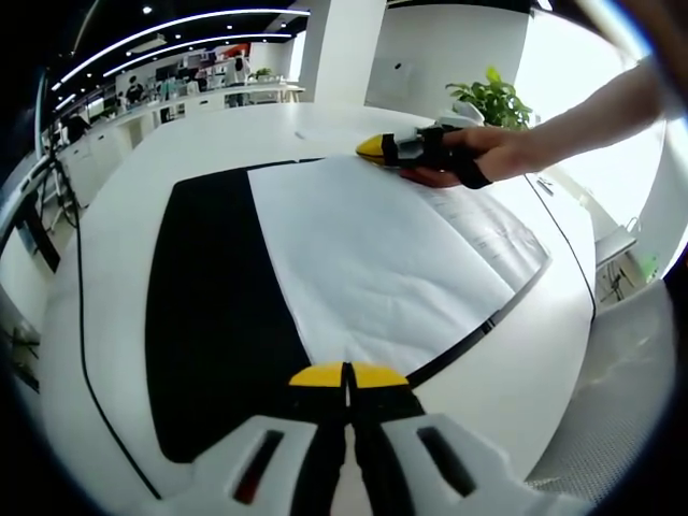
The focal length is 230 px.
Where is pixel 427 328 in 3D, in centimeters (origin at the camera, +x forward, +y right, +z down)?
(14.6, 5.6, 4.9)

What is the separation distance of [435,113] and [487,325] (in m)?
3.029

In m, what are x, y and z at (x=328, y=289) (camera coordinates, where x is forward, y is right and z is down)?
(0.159, -0.013, 0.022)

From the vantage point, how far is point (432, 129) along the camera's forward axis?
0.248 meters

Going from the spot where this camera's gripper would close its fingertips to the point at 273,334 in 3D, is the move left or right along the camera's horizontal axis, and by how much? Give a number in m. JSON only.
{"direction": "left", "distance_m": 0.049}

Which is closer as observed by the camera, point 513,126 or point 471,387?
point 471,387

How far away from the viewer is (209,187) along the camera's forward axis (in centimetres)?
23.8

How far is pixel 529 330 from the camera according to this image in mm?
157

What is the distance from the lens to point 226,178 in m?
0.256

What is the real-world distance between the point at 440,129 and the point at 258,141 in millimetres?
327

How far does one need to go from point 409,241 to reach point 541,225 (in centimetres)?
38.1

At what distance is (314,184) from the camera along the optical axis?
0.262m

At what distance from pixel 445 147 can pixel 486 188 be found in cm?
21.7

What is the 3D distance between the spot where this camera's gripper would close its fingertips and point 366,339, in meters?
0.024

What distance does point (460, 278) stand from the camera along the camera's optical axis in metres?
0.181

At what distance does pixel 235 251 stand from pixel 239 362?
3.76 inches

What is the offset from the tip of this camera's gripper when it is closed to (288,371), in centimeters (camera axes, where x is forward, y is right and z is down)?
(0.0, -3.7, 0.7)

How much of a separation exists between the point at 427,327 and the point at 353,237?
0.329 feet

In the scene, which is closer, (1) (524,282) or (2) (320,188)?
(1) (524,282)

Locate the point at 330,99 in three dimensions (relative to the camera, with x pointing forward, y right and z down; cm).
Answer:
(231.5, -20.6, -197.1)

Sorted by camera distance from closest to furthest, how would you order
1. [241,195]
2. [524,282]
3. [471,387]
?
1. [471,387]
2. [524,282]
3. [241,195]

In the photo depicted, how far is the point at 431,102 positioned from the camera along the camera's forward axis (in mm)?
2261

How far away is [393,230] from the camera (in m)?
0.215

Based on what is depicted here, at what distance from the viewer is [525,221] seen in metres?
0.324

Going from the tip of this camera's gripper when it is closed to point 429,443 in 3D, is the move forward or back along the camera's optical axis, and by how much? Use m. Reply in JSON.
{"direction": "back", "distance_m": 0.069}

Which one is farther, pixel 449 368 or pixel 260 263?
pixel 260 263

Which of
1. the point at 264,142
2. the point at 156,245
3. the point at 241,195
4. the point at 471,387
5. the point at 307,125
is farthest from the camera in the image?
the point at 307,125
